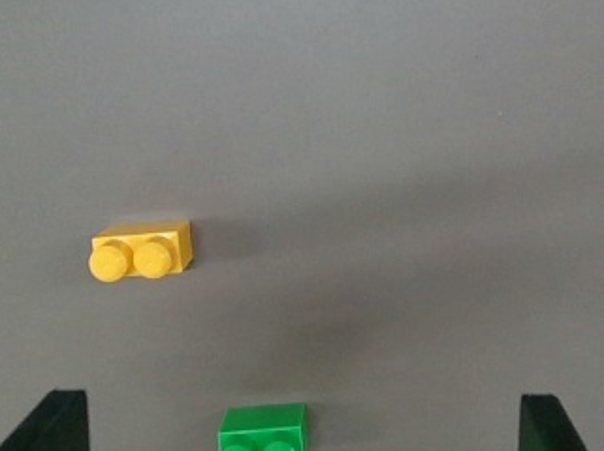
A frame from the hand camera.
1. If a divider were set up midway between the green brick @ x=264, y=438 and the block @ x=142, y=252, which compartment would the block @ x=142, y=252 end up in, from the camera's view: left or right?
left
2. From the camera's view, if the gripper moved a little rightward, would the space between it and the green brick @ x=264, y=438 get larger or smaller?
larger
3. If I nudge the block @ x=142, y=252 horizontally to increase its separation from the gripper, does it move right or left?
left
